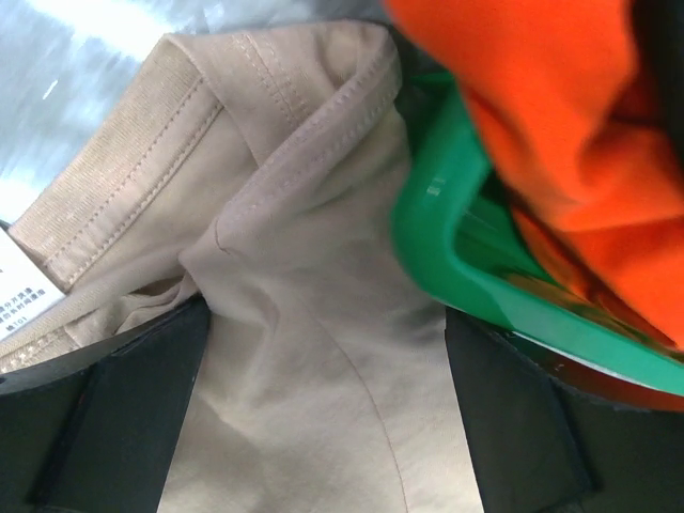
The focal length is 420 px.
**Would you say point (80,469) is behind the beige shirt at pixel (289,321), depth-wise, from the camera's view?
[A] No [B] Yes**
A

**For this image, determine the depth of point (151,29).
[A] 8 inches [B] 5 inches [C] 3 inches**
B

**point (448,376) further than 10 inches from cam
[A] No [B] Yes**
A

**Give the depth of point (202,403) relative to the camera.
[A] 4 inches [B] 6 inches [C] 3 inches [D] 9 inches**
B

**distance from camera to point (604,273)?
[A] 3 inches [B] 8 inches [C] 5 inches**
C

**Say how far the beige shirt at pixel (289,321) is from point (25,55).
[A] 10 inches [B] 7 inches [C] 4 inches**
C

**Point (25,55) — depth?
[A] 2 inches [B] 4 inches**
B

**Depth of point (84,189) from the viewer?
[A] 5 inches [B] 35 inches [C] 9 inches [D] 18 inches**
A

